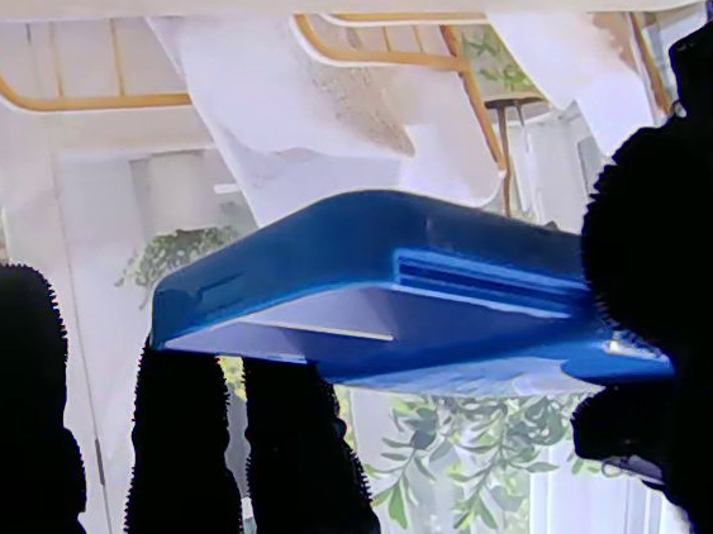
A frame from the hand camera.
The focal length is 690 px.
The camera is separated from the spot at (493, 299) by 10.7 cm.
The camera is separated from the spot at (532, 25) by 78.8 cm.
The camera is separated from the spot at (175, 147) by 58.3 cm.
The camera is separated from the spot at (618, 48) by 86.4 cm.
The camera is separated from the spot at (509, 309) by 11.1 cm.
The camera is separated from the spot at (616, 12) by 86.5 cm.
